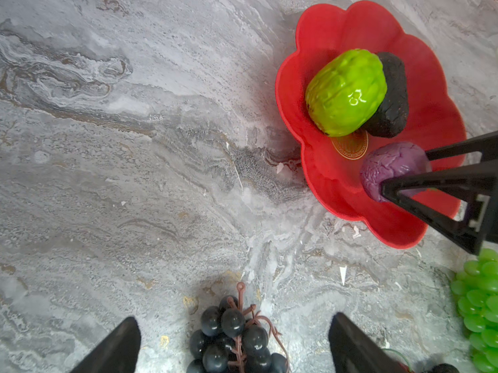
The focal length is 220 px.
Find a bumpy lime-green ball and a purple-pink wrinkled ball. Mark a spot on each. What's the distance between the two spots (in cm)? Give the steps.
Bumpy lime-green ball: at (345, 93), depth ≈ 21.0 cm
Purple-pink wrinkled ball: at (400, 158), depth ≈ 20.3 cm
Offset in the image plane ≈ 7.5 cm
Depth offset = 21.0 - 20.3 = 0.7 cm
Distance = sqrt(offset in the image plane^2 + depth offset^2) = sqrt(7.5^2 + 0.7^2) = 7.5 cm
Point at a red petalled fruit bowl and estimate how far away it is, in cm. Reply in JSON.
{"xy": [332, 30], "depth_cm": 24.6}
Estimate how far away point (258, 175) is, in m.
0.236
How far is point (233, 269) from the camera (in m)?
0.214
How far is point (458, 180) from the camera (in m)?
0.164
